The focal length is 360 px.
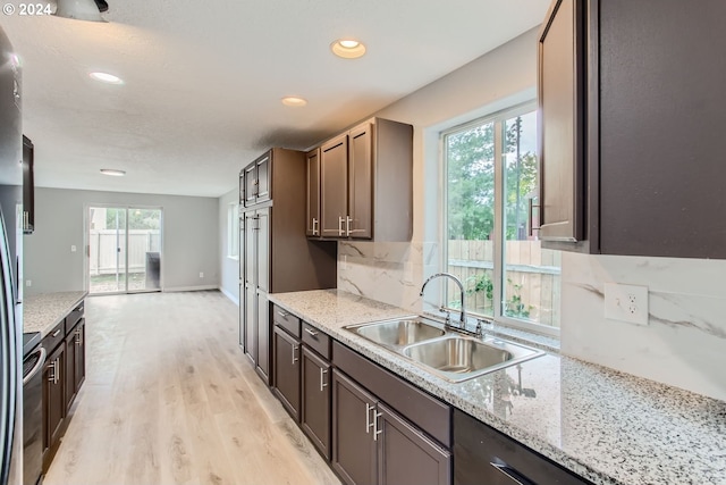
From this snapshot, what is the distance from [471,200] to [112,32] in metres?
2.03

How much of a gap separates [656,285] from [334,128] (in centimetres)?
260

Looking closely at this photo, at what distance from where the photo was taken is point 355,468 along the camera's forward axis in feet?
5.83

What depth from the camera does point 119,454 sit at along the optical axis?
2.26 meters

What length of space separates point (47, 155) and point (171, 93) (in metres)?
2.98

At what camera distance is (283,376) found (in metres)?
2.76

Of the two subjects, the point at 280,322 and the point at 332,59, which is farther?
the point at 280,322

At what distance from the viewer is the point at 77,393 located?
2.99 metres

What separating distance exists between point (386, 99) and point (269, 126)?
3.74ft

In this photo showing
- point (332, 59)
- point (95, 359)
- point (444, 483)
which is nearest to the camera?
point (444, 483)

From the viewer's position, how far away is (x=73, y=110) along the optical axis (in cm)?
267

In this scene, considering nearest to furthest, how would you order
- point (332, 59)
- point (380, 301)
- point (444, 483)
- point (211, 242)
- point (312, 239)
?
point (444, 483) → point (332, 59) → point (380, 301) → point (312, 239) → point (211, 242)

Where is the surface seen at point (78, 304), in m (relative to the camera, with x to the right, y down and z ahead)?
(-2.21, 0.49, 2.78)

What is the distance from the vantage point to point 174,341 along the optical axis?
4.63 meters

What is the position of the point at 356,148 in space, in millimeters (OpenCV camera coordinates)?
(-43, -642, 2434)

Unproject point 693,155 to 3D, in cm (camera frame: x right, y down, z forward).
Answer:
(65, -17, 70)

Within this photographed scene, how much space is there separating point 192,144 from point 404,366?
3.35 meters

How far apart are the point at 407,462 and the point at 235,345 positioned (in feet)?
11.6

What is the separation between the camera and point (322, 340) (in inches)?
81.5

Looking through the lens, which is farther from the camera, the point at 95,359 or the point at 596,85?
the point at 95,359

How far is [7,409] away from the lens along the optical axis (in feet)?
2.57

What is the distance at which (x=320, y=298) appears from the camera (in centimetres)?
288

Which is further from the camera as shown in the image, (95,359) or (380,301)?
(95,359)
